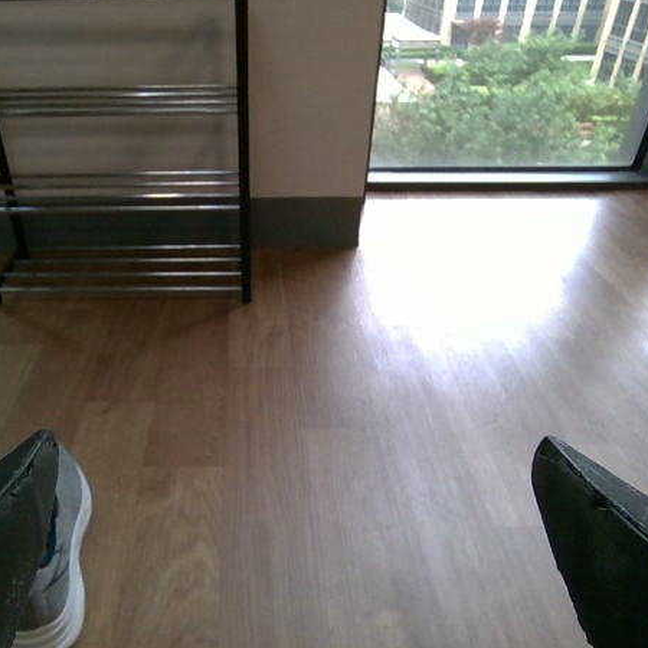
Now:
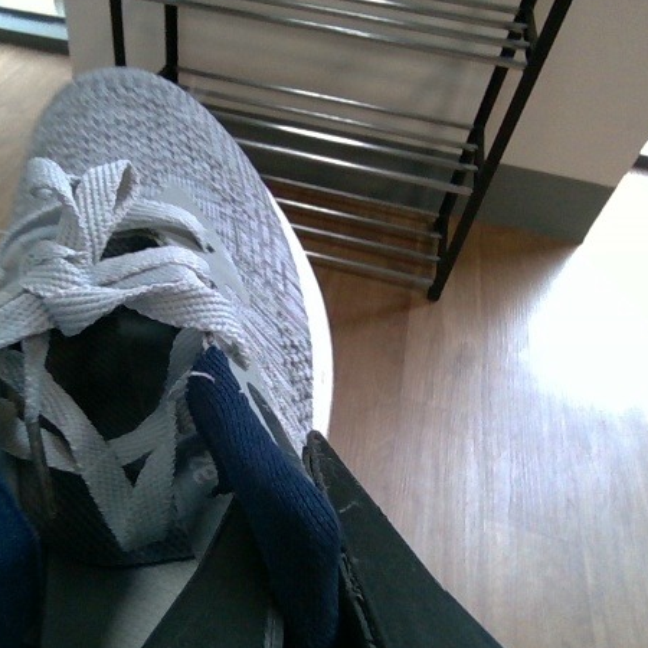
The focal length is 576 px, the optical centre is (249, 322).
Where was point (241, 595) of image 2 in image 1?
on the gripper
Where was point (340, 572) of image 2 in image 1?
on the gripper
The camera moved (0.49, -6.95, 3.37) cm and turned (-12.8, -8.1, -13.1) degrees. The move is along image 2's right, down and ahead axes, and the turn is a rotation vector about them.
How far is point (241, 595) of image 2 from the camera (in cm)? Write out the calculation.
Match in image 1: it moves with the camera, so can't triangulate
Depth: about 6.1 cm
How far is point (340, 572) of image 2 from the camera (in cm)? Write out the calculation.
Match in image 1: it moves with the camera, so can't triangulate
Depth: about 6.7 cm
